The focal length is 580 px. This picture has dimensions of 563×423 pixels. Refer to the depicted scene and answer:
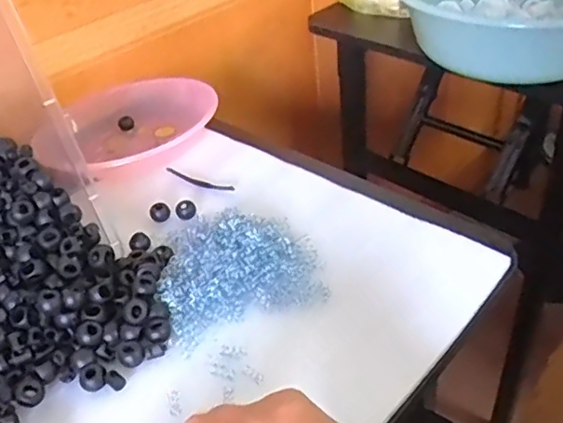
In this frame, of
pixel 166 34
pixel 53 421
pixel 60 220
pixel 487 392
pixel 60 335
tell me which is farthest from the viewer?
pixel 487 392

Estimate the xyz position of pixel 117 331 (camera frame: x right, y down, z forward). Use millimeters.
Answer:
(-115, 84, 405)

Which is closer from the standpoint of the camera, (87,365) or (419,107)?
(87,365)

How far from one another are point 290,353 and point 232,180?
20.4cm

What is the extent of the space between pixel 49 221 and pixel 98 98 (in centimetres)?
24.3

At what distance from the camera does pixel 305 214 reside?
495 mm

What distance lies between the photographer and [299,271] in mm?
441

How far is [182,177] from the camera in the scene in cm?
55.7

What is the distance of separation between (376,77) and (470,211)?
432 mm

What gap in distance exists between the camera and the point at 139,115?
65.6cm

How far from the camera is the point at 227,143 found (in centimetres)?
58.8

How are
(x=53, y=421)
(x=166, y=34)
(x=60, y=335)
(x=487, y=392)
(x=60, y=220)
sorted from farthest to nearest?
(x=487, y=392)
(x=166, y=34)
(x=60, y=220)
(x=60, y=335)
(x=53, y=421)

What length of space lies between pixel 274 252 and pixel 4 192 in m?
0.214

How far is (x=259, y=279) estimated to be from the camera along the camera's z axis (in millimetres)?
432

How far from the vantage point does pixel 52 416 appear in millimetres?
372

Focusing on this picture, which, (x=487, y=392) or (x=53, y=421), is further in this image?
(x=487, y=392)

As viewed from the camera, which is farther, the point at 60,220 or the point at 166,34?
the point at 166,34

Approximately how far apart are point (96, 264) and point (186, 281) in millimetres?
68

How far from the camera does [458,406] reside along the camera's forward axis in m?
1.133

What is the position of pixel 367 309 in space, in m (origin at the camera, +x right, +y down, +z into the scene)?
(0.062, 0.071, 0.416)

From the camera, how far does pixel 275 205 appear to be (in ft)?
1.677

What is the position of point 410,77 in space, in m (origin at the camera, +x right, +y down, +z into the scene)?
(0.252, -0.260, 1.115)

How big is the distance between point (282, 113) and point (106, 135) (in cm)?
34.0
